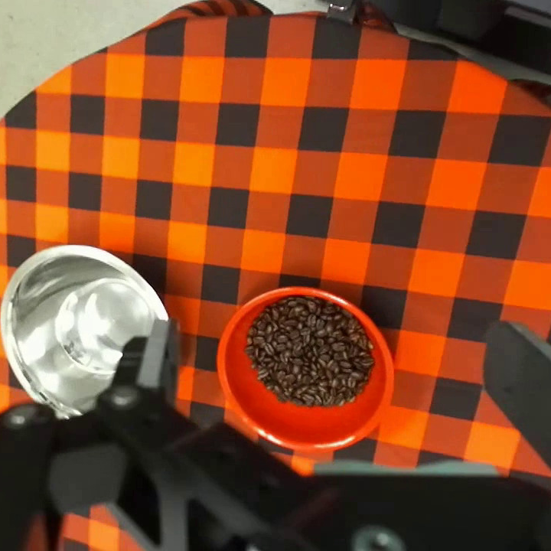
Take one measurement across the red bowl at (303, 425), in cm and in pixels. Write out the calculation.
Real size ≈ 16.7 cm
Opposite edges: (220, 343), (391, 397)
Size in the image = √((391 − 220)² + (397 − 343)²) = 179 px
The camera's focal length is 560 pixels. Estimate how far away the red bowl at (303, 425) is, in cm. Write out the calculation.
Depth = focal length × real size / size in the image = 560 × 16.7 / 179 = 52.2 cm
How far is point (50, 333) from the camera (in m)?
0.615
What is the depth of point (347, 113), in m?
0.516
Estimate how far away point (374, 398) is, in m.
0.541
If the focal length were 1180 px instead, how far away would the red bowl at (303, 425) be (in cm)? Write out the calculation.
Depth = focal length × real size / size in the image = 1180 × 16.7 / 179 = 110.1 cm
